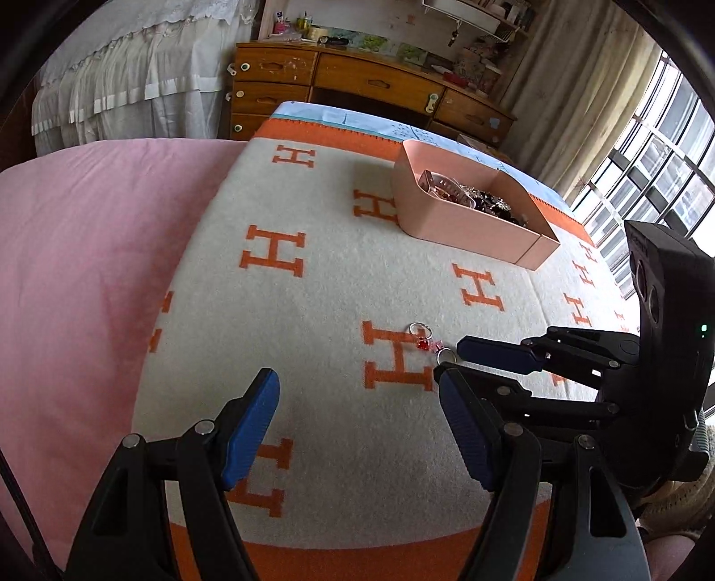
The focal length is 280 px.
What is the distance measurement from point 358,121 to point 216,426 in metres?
0.463

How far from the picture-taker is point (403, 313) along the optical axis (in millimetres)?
191

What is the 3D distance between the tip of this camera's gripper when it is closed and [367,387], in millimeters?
30

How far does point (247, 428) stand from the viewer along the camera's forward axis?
0.079 meters

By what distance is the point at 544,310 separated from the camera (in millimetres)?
238

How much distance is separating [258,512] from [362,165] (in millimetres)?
332

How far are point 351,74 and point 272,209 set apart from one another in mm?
962

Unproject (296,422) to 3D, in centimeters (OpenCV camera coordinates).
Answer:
(-3.2, 6.4, 13.5)

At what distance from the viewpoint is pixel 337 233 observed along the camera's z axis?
218 mm

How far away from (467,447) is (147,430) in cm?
15.7

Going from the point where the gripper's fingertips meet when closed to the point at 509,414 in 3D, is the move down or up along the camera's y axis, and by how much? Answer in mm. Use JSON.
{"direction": "down", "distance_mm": 18}

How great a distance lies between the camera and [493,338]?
19.9 cm

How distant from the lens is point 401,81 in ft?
2.569

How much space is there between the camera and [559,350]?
134 mm

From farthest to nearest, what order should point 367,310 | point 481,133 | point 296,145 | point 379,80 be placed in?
1. point 481,133
2. point 379,80
3. point 296,145
4. point 367,310

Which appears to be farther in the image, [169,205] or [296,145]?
[169,205]

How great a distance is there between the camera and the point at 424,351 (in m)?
0.178

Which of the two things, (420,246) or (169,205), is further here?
(169,205)

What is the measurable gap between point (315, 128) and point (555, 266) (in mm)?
378

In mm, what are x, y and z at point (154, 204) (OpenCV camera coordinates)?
(-339, -165, 349)

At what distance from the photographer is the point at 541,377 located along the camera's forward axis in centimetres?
19.0

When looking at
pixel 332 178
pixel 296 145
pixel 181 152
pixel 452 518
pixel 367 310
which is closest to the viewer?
pixel 452 518

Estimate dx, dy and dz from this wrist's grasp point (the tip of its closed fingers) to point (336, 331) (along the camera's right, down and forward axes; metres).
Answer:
(-0.012, -0.017, 0.040)

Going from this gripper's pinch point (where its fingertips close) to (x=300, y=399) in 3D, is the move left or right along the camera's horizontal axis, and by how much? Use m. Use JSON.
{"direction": "left", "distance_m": 0.030}

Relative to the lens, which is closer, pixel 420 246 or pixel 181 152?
pixel 420 246

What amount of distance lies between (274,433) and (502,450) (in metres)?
0.110

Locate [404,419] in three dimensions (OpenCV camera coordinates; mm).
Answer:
(28, 69, 150)
